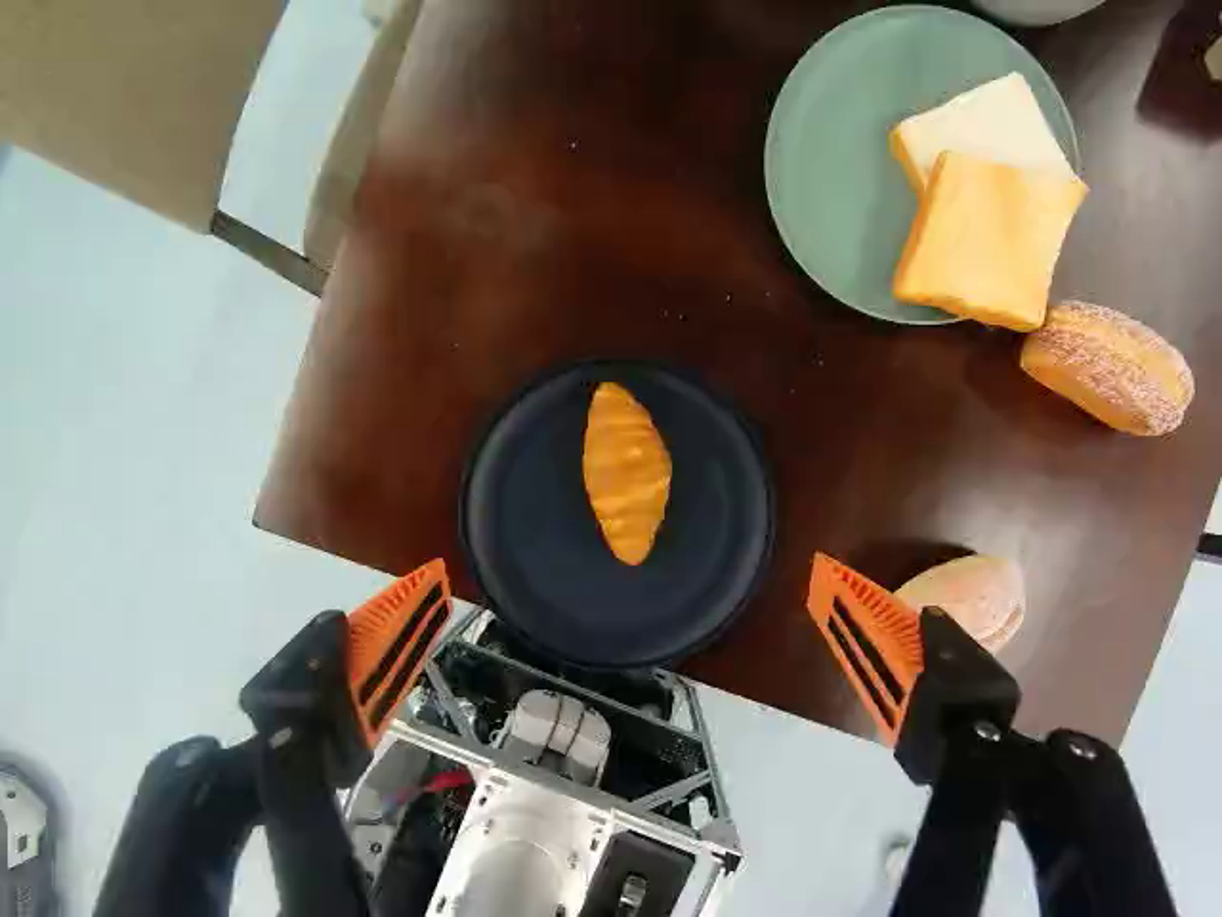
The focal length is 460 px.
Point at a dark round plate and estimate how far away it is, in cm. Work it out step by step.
Location: (600, 612)
Opposite edges: (489, 429), (745, 600)
Apparent span = √((745 - 489)² + (600 - 429)²) = 308 px
Real span ≈ 24.9 cm
Depth = focal length · real span / apparent span = 460 · 24.9 / 308 = 37.2 cm
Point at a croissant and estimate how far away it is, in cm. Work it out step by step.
Location: (625, 459)
Opposite edges: (627, 392), (627, 562)
Apparent span = 562 - 392 = 170 px
Real span ≈ 12.9 cm
Depth = focal length · real span / apparent span = 460 · 12.9 / 170 = 34.9 cm
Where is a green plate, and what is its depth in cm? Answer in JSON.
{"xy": [842, 201], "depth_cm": 36.9}
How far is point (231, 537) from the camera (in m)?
1.111
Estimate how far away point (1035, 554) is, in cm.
38.4
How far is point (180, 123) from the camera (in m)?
0.470
